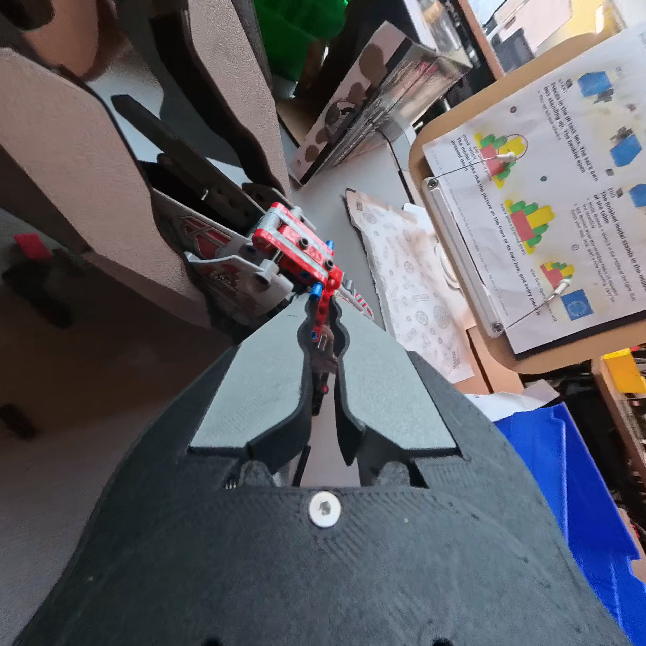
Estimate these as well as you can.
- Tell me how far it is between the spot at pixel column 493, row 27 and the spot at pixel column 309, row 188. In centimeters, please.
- That's roughly 439.8 centimeters.
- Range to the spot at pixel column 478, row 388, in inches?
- Looks like 16.3 inches.
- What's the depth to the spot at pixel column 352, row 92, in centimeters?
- Somewhere near 21.8 centimeters.
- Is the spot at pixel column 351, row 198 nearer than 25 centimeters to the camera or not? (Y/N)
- N
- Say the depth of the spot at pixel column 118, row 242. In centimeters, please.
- About 8.3 centimeters from the camera.
